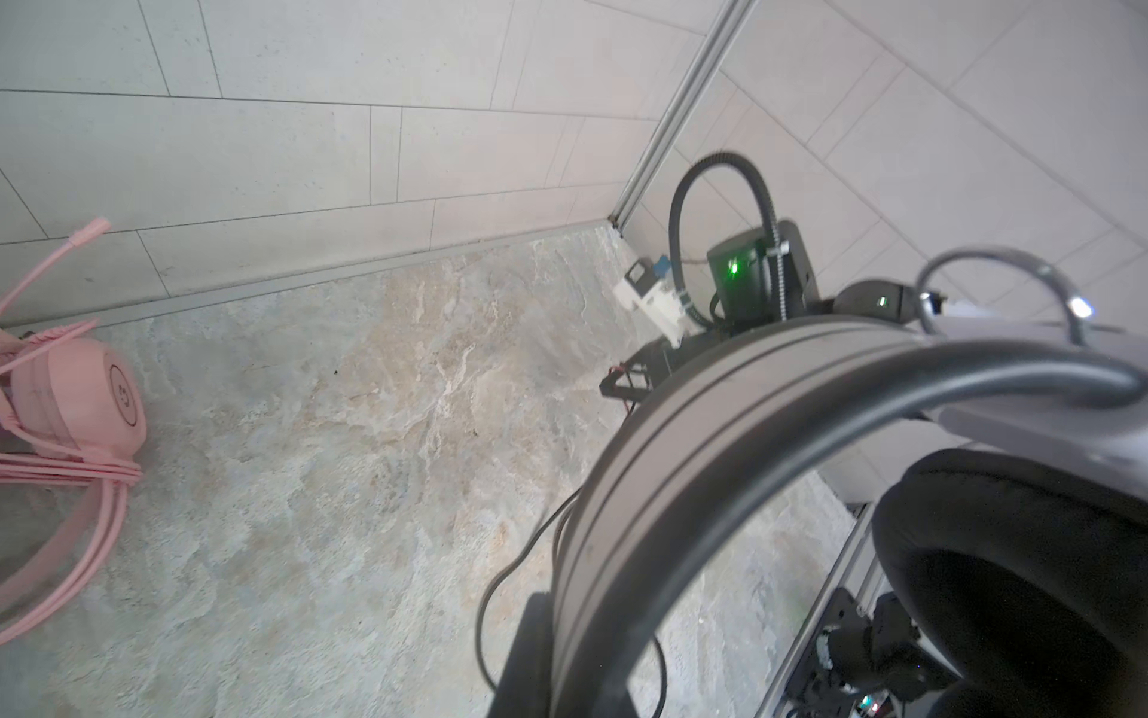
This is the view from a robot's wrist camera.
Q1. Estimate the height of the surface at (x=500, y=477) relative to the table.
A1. approximately 0 mm

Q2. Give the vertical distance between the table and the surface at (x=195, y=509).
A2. approximately 0 mm

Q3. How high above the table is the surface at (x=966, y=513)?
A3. approximately 403 mm

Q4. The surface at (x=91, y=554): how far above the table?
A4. approximately 25 mm

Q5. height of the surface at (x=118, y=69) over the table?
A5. approximately 213 mm

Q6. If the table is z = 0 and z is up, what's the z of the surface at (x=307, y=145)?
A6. approximately 150 mm

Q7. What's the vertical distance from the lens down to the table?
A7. approximately 458 mm

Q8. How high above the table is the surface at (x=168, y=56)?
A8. approximately 224 mm

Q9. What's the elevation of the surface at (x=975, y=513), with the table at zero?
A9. approximately 405 mm

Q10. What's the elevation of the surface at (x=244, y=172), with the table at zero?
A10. approximately 124 mm

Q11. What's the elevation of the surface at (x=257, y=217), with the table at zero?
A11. approximately 70 mm

